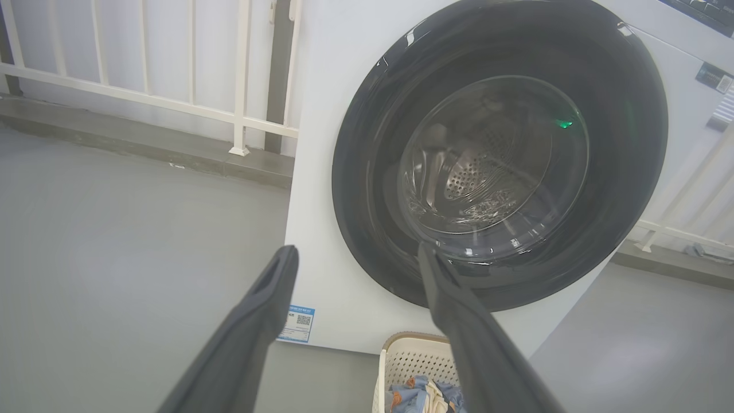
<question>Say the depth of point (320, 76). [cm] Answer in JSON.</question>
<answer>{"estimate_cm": 35.0}</answer>
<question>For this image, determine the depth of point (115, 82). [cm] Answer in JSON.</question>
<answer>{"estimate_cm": 106.1}</answer>
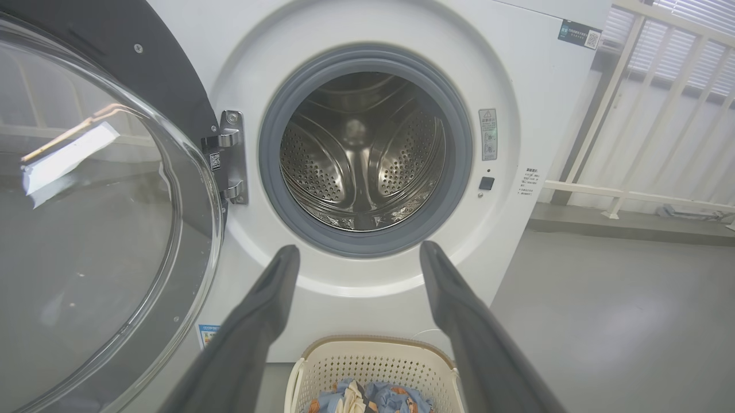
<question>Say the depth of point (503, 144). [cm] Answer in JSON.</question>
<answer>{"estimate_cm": 43.7}</answer>
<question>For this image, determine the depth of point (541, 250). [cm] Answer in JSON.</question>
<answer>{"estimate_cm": 118.6}</answer>
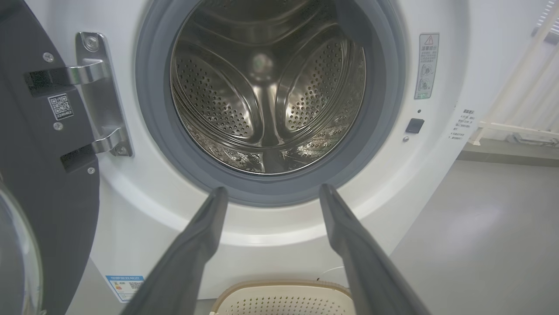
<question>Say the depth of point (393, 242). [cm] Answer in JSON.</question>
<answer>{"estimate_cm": 43.9}</answer>
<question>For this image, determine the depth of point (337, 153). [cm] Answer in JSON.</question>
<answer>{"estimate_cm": 35.3}</answer>
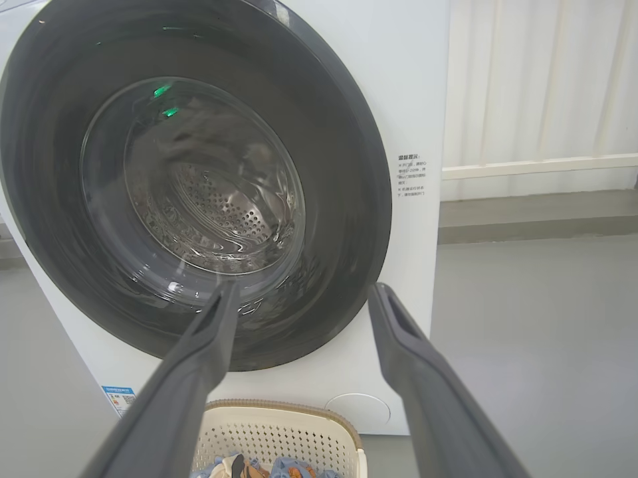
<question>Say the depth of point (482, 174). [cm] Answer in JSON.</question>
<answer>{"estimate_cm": 114.7}</answer>
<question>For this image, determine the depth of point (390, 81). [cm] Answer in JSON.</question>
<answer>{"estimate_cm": 31.7}</answer>
